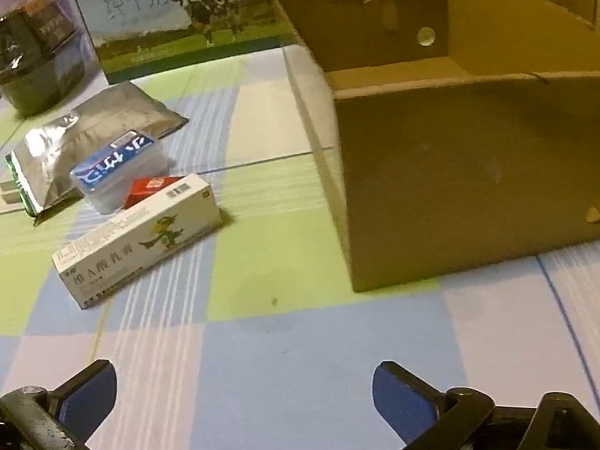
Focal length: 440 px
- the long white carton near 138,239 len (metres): 0.12
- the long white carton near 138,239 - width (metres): 0.04
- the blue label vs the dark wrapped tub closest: blue label
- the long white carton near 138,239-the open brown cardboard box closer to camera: open brown cardboard box
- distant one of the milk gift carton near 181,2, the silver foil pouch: milk gift carton
